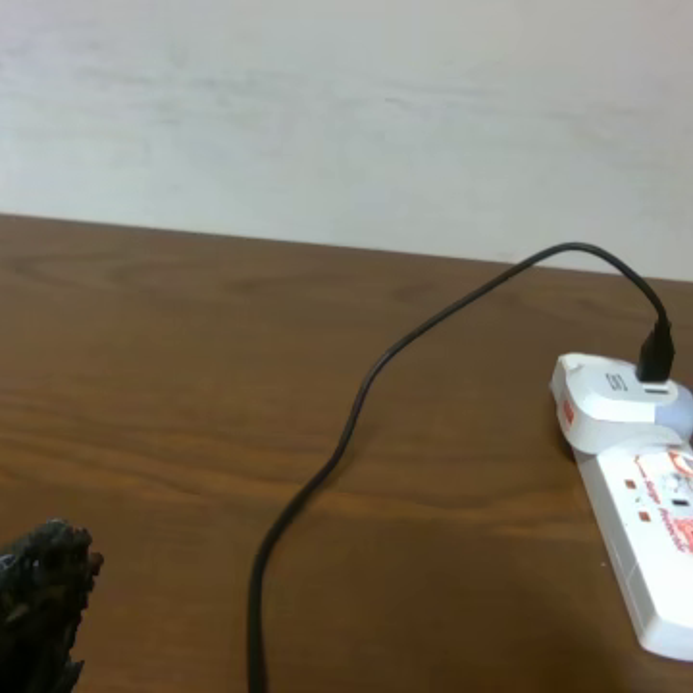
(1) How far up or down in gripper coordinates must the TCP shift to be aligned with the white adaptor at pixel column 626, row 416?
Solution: Down by 10.1cm.
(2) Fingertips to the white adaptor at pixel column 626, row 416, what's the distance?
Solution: Roughly 26.9cm.
